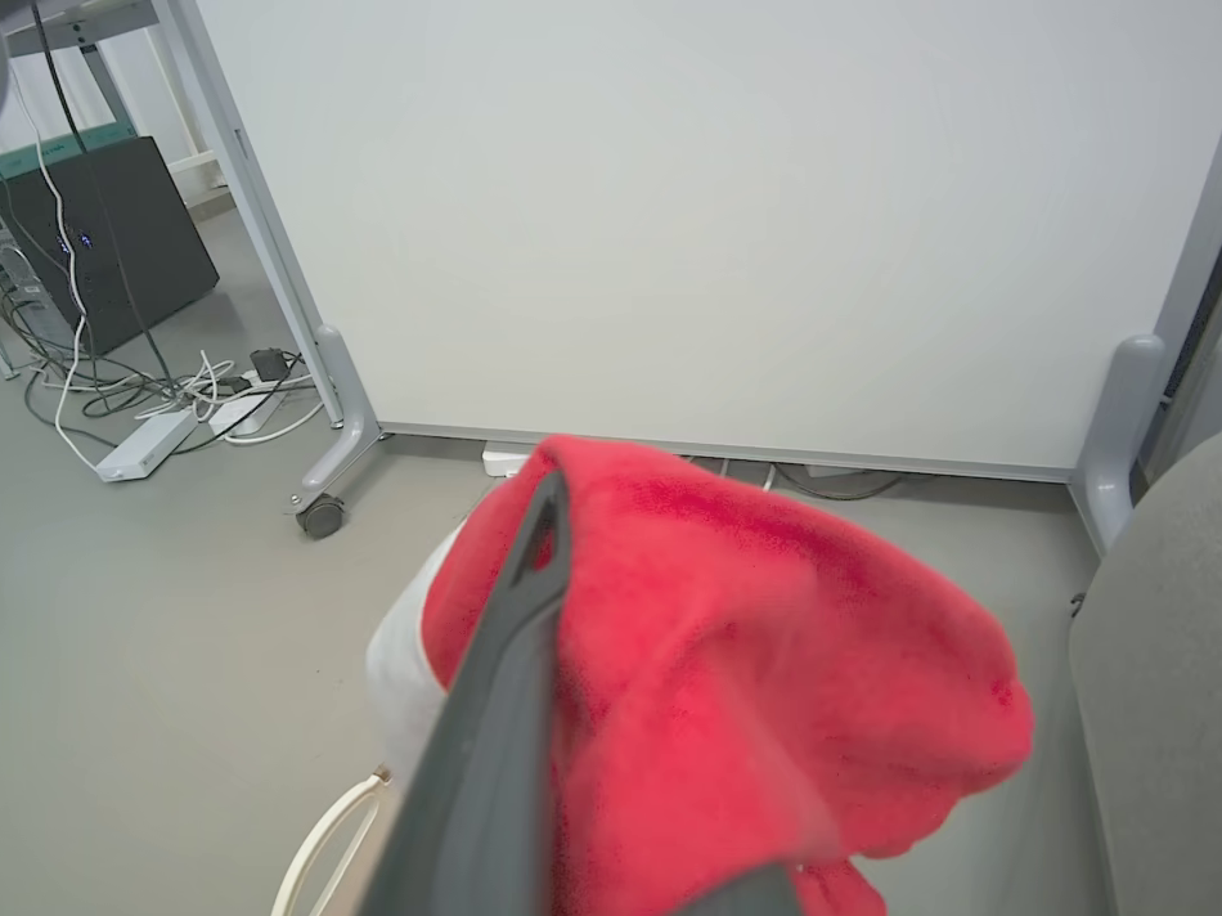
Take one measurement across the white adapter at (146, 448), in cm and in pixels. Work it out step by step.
Physical span: about 20.3 cm
Edges: (109, 481), (189, 411)
Apparent span = sqrt((189 - 109)^2 + (481 - 411)^2) = 106 px
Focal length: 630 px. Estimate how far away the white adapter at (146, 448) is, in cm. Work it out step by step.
Distance = focal length * physical span / apparent span = 630 * 20.3 / 106 = 120.7 cm
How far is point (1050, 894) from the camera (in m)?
0.441
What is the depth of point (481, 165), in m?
0.683
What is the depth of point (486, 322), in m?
0.811
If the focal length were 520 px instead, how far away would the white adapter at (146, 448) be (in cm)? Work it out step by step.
Distance = focal length * physical span / apparent span = 520 * 20.3 / 106 = 99.6 cm
